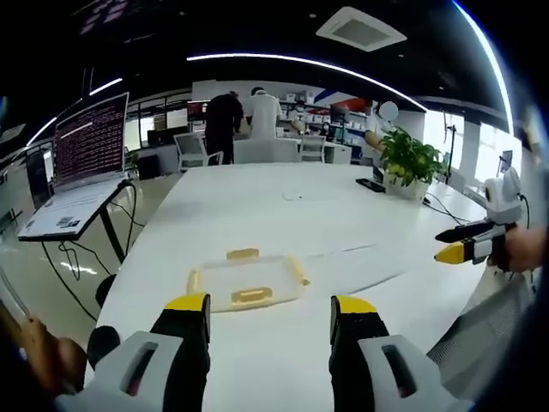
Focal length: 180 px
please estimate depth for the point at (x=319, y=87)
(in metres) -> That's 4.78 m.
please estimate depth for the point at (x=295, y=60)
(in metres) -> That's 3.45 m.
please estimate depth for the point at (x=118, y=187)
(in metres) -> That's 0.33 m.
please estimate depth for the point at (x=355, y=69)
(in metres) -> That's 3.38 m.
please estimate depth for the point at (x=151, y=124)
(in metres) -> That's 3.99 m.
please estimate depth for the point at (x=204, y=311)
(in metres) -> That's 0.08 m.
